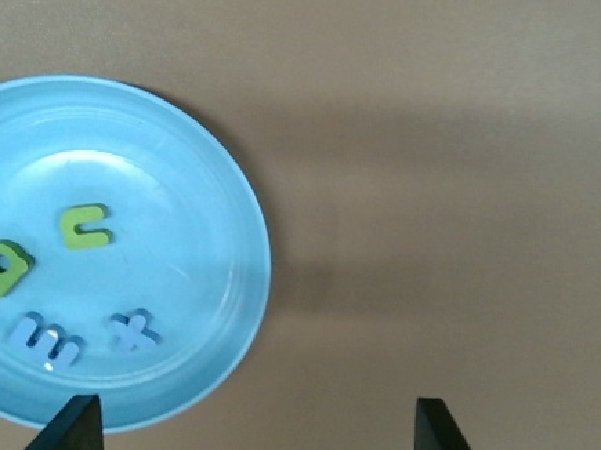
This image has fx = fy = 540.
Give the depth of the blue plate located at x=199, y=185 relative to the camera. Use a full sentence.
The blue plate located at x=199, y=185 lies at roughly 29.5 centimetres from the camera.
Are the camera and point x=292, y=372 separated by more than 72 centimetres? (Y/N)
N
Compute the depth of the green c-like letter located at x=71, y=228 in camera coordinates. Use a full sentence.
The depth of the green c-like letter located at x=71, y=228 is 28.7 centimetres.
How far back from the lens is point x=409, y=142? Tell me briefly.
In camera coordinates, point x=409, y=142 has a depth of 31.0 centimetres.
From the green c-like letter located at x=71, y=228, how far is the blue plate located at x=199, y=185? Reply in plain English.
Straight-line distance, the green c-like letter located at x=71, y=228 to the blue plate located at x=199, y=185: 7.3 centimetres.
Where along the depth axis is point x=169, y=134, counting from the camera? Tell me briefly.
The image puts point x=169, y=134 at a depth of 28.3 centimetres.
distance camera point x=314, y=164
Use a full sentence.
Seen from the camera, point x=314, y=164 lies at a depth of 30.6 centimetres.
